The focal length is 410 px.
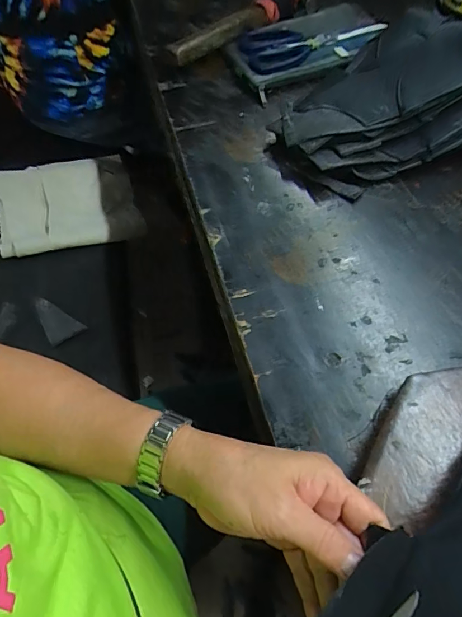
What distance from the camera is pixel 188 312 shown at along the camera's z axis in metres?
1.228

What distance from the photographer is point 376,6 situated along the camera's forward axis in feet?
2.133

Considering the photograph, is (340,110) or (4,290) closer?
(340,110)

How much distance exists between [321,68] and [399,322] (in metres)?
0.335

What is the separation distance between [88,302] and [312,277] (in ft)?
1.560

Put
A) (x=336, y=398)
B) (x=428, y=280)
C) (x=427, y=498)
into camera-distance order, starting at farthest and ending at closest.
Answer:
(x=428, y=280), (x=336, y=398), (x=427, y=498)

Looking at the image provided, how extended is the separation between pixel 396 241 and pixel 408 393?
0.514 ft

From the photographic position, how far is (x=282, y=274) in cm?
38.0

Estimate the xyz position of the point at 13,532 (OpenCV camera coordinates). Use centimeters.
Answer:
(-10.6, 10.9, 20.1)

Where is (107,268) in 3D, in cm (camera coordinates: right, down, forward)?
(-20.8, -6.7, 69.5)

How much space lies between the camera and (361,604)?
8.34 inches

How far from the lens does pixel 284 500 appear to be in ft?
0.759

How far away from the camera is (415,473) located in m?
0.276

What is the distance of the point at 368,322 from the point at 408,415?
3.42 inches

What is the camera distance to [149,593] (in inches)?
11.44

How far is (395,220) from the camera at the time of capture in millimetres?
400

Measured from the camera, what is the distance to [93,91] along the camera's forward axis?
755mm

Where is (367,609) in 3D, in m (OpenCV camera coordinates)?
(0.070, 0.153, 0.211)

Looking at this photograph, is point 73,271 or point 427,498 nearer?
point 427,498

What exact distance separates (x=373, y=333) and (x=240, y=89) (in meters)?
0.344

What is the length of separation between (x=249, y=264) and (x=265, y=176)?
118mm

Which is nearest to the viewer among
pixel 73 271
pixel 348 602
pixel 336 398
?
pixel 348 602

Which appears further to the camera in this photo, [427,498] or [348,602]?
[427,498]
